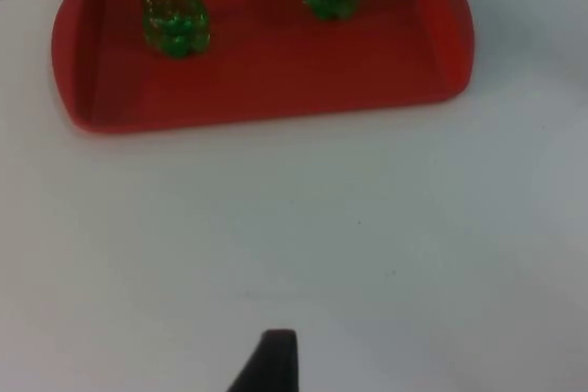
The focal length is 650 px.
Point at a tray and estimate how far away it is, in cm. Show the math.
Location: (274, 61)
Edges: (51, 54), (469, 14)
Apparent size = sqrt((469 - 51)^2 + (54 - 14)^2) = 420 px
Physical size: about 38.0 cm
Distance = focal length * physical size / apparent size = 650 * 38.0 / 420 = 58.8 cm
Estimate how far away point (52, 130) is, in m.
0.554
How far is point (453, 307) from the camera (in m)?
0.443
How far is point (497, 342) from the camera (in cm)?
42.6
